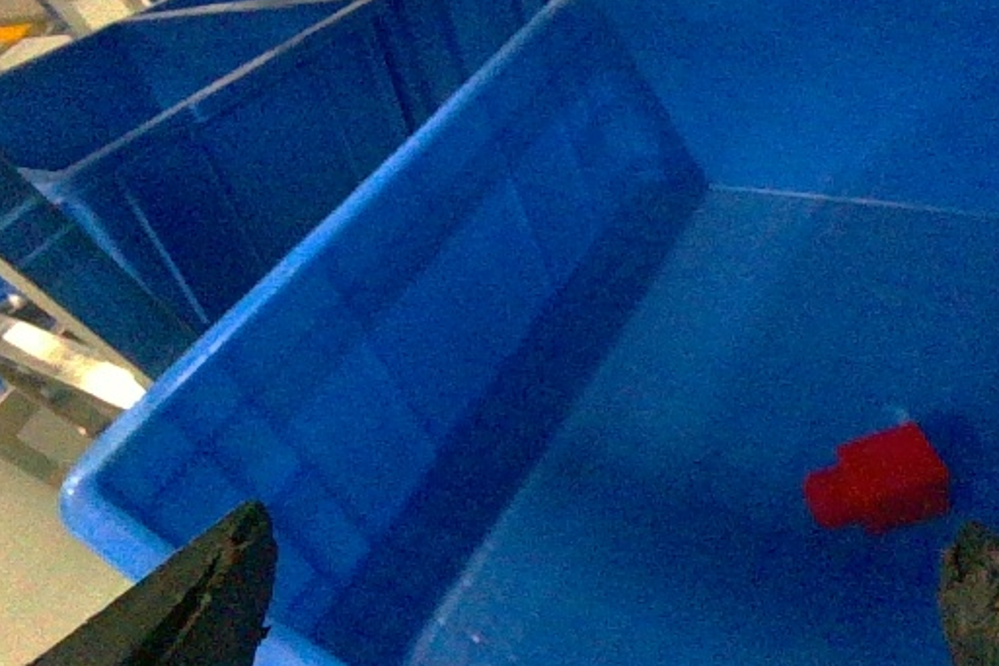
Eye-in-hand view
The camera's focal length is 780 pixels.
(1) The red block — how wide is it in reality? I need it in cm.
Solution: Something like 4.2 cm.
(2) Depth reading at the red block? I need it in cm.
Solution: I'd say 34.7 cm.
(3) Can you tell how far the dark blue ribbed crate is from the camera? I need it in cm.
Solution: It's about 40.9 cm away.
